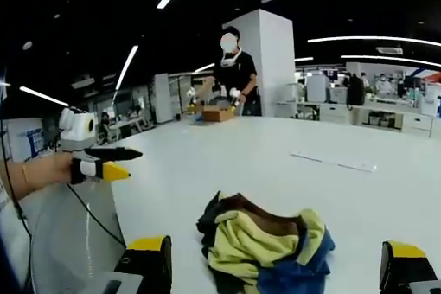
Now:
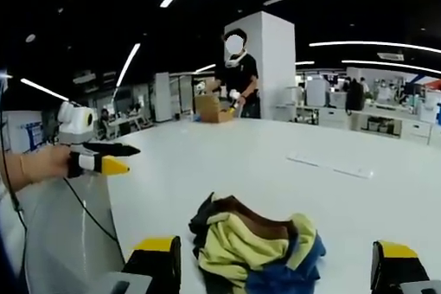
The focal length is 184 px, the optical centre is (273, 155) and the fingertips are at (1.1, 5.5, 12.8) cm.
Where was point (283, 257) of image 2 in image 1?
[294, 253]
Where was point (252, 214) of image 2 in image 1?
[261, 211]
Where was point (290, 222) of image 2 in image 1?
[298, 218]
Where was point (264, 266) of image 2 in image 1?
[274, 263]
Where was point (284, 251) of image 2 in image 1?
[294, 247]
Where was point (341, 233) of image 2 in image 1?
[348, 228]
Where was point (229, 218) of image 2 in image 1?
[238, 216]
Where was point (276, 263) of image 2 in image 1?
[286, 259]
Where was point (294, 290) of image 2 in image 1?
[305, 286]
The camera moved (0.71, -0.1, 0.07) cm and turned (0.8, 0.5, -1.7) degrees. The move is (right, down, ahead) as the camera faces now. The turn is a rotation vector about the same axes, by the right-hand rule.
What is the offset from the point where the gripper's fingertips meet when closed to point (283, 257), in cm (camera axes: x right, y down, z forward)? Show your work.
In image 1: (294, 253)
Lens distortion: too large to triangulate
Depth by eye ≈ 20.6 cm
Right of the camera ≈ 1.3 cm
Down from the camera ≈ 12.9 cm
Offset = (right, down, depth) − fingertips = (1.3, 12.9, 20.6) − (1.1, 5.5, 12.8) = (0.2, 7.4, 7.8) cm
Between the fingers? no
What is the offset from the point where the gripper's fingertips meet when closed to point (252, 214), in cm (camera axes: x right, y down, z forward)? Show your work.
In image 1: (261, 211)
Lens distortion: small
With the camera's turn undone = (261, 211) rotated by (-0.8, -0.5, 1.7) degrees = (258, 213)
Parallax in x = 258 − 252 = 6 px, too small to triangulate
Depth by eye ≈ 27.8 cm
Right of the camera ≈ -3.3 cm
Down from the camera ≈ 9.3 cm
Offset = (right, down, depth) − fingertips = (-3.3, 9.3, 27.8) − (1.1, 5.5, 12.8) = (-4.4, 3.8, 15.0) cm
Between the fingers? no
